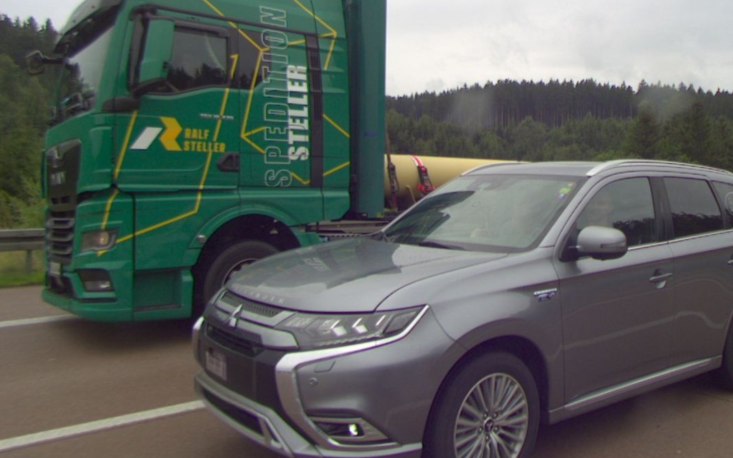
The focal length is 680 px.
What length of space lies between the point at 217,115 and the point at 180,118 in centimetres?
34

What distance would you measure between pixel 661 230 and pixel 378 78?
15.0 ft

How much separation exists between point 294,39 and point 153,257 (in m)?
2.52

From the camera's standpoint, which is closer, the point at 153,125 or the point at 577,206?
the point at 577,206

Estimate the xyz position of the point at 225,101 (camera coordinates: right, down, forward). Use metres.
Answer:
(-1.33, -1.19, 6.73)

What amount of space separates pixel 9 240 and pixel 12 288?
0.95m

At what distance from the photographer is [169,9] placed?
253 inches

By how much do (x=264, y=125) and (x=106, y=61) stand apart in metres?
2.57

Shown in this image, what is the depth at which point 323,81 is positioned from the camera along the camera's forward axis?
24.0 feet

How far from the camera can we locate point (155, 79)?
6421 mm

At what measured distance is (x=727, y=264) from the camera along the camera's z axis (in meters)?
4.57

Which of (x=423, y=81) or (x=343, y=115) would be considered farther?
(x=423, y=81)

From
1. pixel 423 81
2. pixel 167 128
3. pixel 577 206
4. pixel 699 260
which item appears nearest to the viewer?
pixel 699 260

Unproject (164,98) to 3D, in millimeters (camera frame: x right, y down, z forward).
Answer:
(-1821, -1156, 6453)

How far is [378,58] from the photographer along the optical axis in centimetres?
833

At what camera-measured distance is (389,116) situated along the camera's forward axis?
319 inches

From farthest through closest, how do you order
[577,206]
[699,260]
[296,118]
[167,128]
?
[296,118]
[167,128]
[577,206]
[699,260]

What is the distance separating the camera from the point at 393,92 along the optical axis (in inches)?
316

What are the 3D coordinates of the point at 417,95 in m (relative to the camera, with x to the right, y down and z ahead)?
(0.60, -1.51, 7.91)

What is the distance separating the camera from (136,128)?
23.5 feet

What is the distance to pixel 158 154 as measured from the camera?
262 inches

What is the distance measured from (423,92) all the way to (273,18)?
1.96 metres
